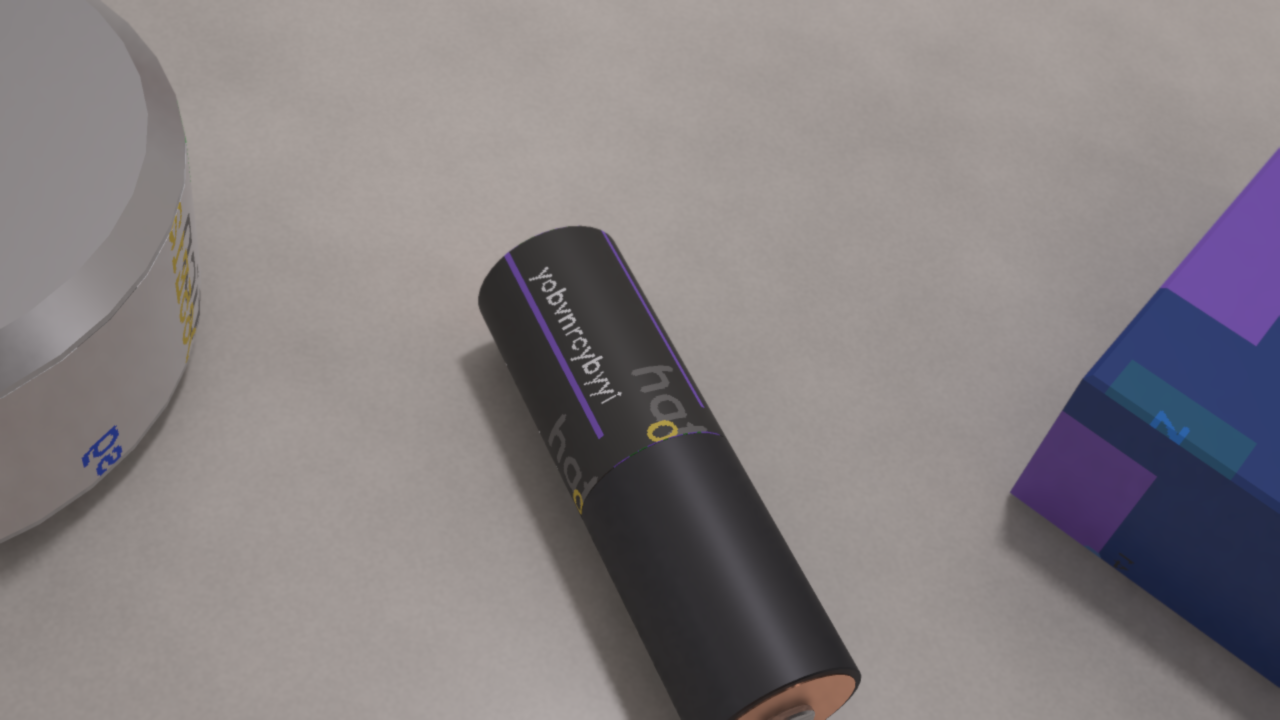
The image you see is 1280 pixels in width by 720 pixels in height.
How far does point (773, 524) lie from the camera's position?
183 millimetres

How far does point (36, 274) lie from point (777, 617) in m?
0.090

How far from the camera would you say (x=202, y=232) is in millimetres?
219

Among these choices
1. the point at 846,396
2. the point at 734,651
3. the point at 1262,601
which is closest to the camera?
the point at 734,651

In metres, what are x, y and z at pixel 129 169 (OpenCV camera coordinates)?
(-0.060, -0.022, 0.178)

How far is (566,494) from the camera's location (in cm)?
20.1

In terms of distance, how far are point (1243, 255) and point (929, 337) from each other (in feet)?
0.149

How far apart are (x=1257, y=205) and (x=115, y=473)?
6.30 inches

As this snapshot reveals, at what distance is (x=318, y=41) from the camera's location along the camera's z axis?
247 millimetres

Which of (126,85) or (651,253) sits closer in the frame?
(126,85)

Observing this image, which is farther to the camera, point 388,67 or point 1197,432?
point 388,67

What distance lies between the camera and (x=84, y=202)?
0.174m

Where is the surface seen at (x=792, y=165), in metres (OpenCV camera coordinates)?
(0.025, -0.032, 0.246)

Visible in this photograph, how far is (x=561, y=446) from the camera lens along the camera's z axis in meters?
0.190

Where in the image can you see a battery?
(661, 488)

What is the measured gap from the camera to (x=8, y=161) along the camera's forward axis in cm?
17.6

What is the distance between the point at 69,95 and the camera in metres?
0.183

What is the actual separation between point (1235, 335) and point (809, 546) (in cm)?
6.2
